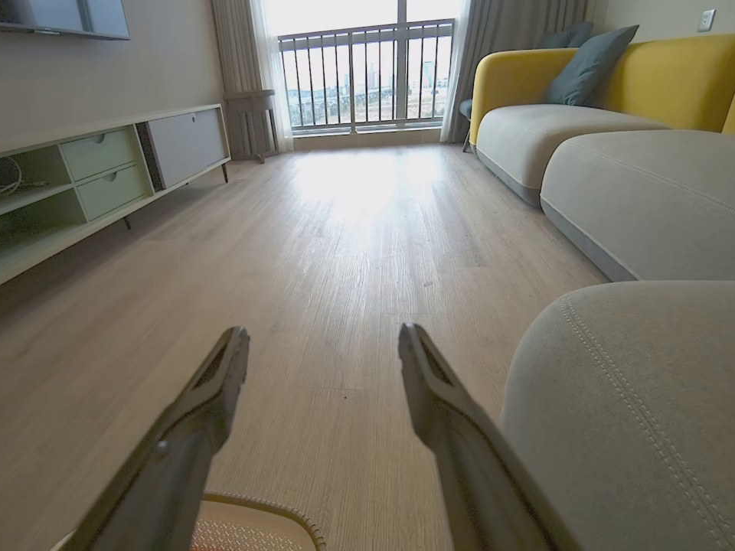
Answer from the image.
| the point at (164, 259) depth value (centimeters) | 145.9 |
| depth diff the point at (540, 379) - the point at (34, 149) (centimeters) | -71.8 |
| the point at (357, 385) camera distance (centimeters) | 82.7 |
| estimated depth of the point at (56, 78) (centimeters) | 150.3 |
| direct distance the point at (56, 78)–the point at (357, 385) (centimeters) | 190.6 |
